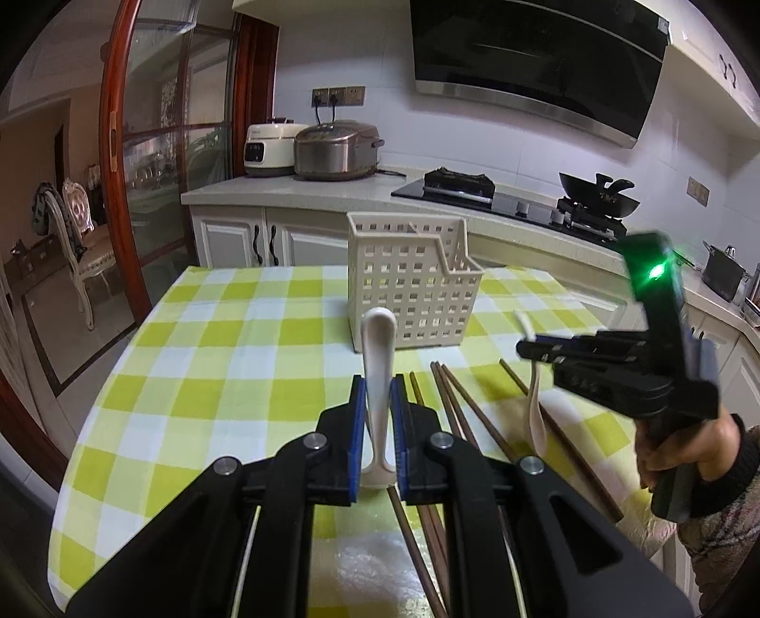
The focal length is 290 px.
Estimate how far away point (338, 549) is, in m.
0.161
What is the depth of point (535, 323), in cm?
43.4
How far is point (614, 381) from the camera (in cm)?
12.0
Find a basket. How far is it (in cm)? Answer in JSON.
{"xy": [410, 265], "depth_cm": 29.1}
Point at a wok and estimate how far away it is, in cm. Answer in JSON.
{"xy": [600, 198], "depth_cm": 62.2}
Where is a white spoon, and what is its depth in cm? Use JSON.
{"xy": [534, 423], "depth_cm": 23.6}
